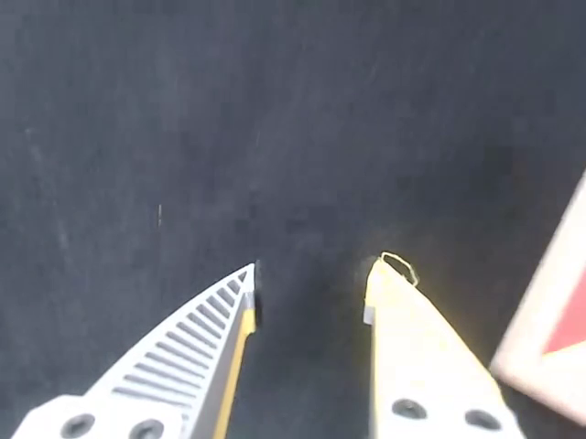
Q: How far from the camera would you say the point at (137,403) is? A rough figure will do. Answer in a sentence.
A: In camera coordinates, the point at (137,403) has a depth of 0.07m.
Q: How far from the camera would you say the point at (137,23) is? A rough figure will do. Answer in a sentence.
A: In camera coordinates, the point at (137,23) has a depth of 0.14m.
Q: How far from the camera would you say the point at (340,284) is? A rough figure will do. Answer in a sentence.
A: In camera coordinates, the point at (340,284) has a depth of 0.15m.
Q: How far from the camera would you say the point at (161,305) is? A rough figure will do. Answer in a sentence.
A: In camera coordinates, the point at (161,305) has a depth of 0.14m.
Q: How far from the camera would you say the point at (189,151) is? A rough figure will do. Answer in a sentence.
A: In camera coordinates, the point at (189,151) has a depth of 0.14m.
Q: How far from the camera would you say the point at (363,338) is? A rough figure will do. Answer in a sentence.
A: In camera coordinates, the point at (363,338) has a depth of 0.15m.
